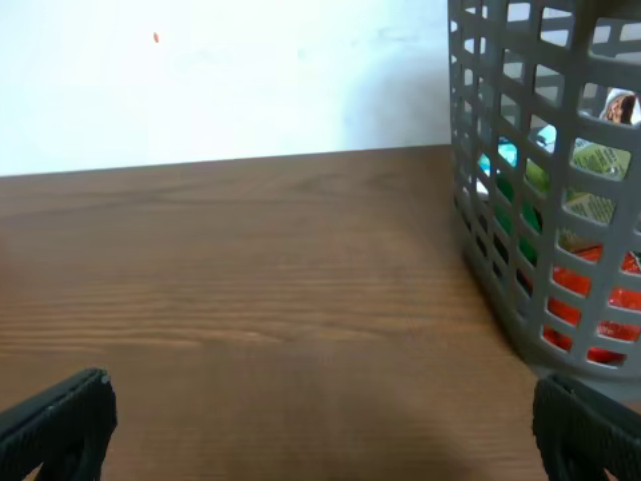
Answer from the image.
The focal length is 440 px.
Straight-line distance, the point at [417, 22] to the point at [68, 433], in inches? Round it. Spell it out.
Answer:
twenty-two inches
Looking at this photo, what's the depth of the point at [68, 433], in inches? Round it. Spell it out.
Answer:
three inches
How far is the point at [636, 138] from me, looking through this camera, in inches? Round it. Spell it out.
Answer:
six inches
How far is the point at [317, 217] from where the picture was taken, in inches? Round it. Spell it out.
Answer:
nineteen inches
Is the point at [403, 421] nearer to the camera than the point at [417, 22], or the other way round?
Answer:
the point at [403, 421]
What distance separates the point at [489, 211] from the camera, in inches? Round it. Spell it out.
Answer:
eleven inches
The point at [191, 438] is how far from the camera, in inches? Round it. Spell it out.
Answer:
ten inches
What is the Euclidean distance between the point at [191, 438] and the point at [636, 138], in inches? Round it. Spell it out.
Answer:
eleven inches
